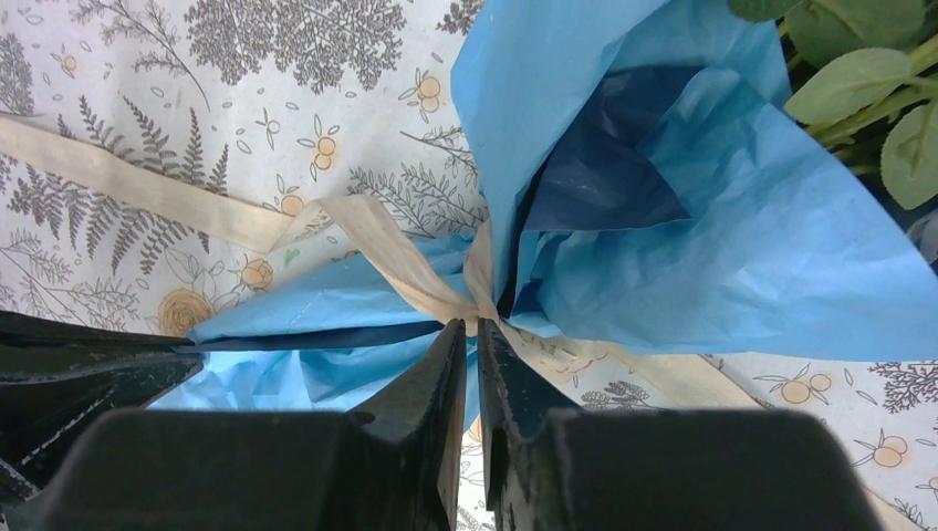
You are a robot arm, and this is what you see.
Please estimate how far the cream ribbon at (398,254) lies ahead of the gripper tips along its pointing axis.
1.5 inches

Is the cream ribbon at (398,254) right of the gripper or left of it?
left

